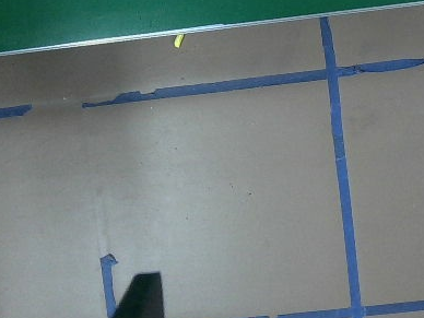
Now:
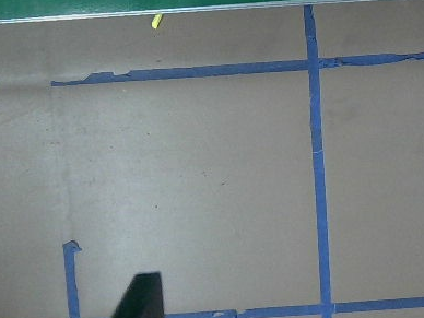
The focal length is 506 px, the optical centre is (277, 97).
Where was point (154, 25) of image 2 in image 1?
[177, 45]
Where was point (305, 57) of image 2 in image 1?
[323, 67]
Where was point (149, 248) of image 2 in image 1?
[182, 259]
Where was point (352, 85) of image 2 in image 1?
[371, 92]
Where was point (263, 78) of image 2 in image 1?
[284, 89]
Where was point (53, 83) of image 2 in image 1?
[84, 105]
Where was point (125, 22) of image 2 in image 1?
[149, 44]
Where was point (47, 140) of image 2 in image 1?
[81, 159]
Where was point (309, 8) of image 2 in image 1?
[325, 19]
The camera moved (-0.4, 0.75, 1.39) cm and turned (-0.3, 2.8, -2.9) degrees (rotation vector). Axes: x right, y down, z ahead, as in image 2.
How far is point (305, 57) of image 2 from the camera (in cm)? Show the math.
In image 1: (323, 67)
Lens distortion: small
Corrected for the turn = (323, 67) rotated by (0.3, -2.8, 2.9) degrees = (300, 66)
Disparity in y = 66 - 57 = 9 px, too small to triangulate
Depth by eye ≈ 48.8 cm
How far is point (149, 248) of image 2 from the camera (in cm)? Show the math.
In image 1: (182, 259)
Lens distortion: small
Corrected for the turn = (182, 259) rotated by (0.3, -2.8, 2.9) degrees = (148, 252)
Disparity in y = 252 - 248 = 4 px, too small to triangulate
Depth by eye ≈ 49.8 cm
